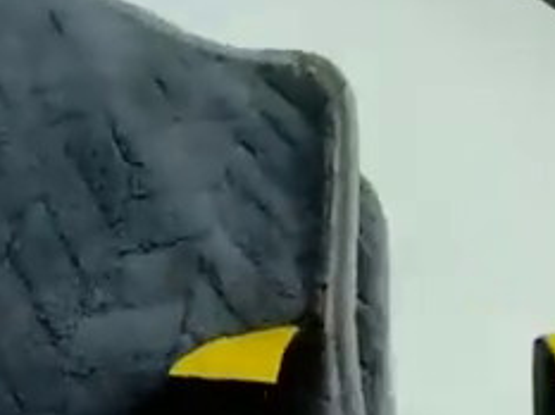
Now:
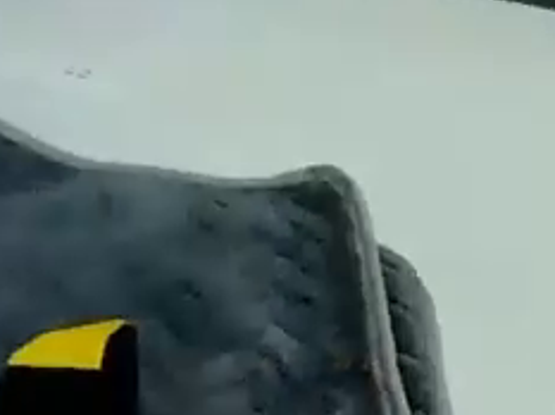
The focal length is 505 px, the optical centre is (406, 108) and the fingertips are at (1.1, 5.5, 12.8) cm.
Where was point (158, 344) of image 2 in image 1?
[72, 220]
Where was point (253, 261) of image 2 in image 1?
[208, 142]
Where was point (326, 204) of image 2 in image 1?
[307, 100]
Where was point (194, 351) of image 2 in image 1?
[117, 239]
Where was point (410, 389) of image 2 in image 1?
[362, 345]
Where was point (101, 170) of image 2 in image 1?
out of view
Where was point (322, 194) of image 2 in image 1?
[306, 87]
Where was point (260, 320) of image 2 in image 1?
[206, 218]
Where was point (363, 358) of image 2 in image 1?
[317, 298]
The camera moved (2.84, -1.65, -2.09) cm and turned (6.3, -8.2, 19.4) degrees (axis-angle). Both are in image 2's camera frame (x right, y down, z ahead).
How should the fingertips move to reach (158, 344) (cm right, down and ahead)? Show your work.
Same point in image 1: (72, 220)
Lens distortion: too large to triangulate
Depth by eye ≈ 14.3 cm
Right of the camera ≈ -8.4 cm
Down from the camera ≈ 8.0 cm
Offset = (right, down, depth) - fingertips = (-8.4, 8.0, 14.3) - (1.1, 5.5, 12.8) = (-9.5, 2.5, 1.5) cm
Would the fingertips close on that exact spot? no
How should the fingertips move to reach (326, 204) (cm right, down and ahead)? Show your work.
Same point in image 1: (307, 100)
Lens distortion: small
Without the rotation = (307, 100) rotated by (-6.3, 8.2, -19.4) degrees = (391, 175)
Disparity in x = 391 - 326 = 65 px
Pixels from centre = 391 - 406 = -15 px
Depth = (focal length × move right - pixels from centre × move ahead) / disparity = (505 × 2.84 - (-15) × (-2.09)) / 65 = (1434.2 - 31.35) / 65 = 1402.85 / 65 = 21.6 cm
Right of the camera = (x - centre x) × depth / focal length = (326 - 406) × 21.6 / 505 = -3.4 cm
Down from the camera = (y - centre y) × depth / focal length = (204 - 108) × 21.6 / 505 = 4.1 cm
Offset = (right, down, depth) - fingertips = (-3.4, 4.1, 21.6) - (1.1, 5.5, 12.8) = (-4.5, -1.4, 8.8) cm
Would the fingertips close on that exact spot? no
